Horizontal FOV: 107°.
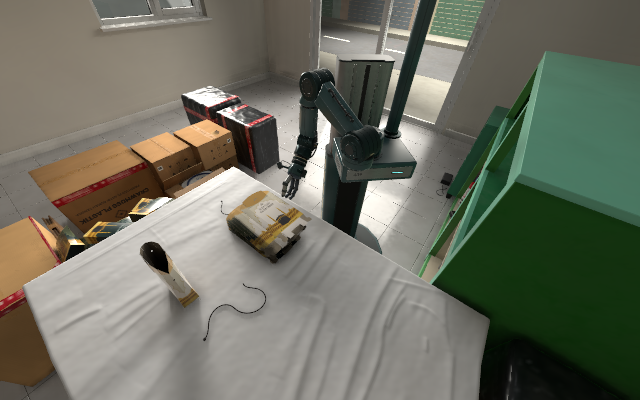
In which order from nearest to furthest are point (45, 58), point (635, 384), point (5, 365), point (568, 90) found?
1. point (635, 384)
2. point (568, 90)
3. point (5, 365)
4. point (45, 58)

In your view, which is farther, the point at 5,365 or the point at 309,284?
the point at 5,365

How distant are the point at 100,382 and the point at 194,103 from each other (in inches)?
88.29

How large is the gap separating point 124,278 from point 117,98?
2.946 m

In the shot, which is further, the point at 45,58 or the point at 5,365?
the point at 45,58

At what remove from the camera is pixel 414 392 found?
59.2 centimetres

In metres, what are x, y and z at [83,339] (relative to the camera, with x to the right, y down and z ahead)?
(-0.634, 0.374, 0.638)

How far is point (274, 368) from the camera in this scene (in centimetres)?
61.2

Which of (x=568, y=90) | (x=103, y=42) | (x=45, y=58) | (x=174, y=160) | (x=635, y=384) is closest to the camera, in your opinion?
(x=635, y=384)

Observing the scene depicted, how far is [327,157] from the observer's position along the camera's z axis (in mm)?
1077

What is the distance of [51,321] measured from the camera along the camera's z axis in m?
0.666

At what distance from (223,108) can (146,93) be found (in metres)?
1.459

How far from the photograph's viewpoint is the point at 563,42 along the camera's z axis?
2076mm

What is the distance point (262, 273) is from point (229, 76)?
381.4 cm

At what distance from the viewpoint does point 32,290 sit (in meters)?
0.722

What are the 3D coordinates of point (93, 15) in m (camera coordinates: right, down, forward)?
(-2.183, -1.778, 2.296)

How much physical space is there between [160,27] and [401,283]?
366.2 cm

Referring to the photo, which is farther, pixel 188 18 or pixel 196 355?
pixel 188 18

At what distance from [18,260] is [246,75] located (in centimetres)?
369.6

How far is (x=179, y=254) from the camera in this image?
32.88 inches

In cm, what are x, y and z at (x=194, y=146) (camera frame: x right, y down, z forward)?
(-96.3, -41.0, 182.7)

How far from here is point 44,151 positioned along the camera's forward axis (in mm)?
2432

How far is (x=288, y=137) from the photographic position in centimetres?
286.6
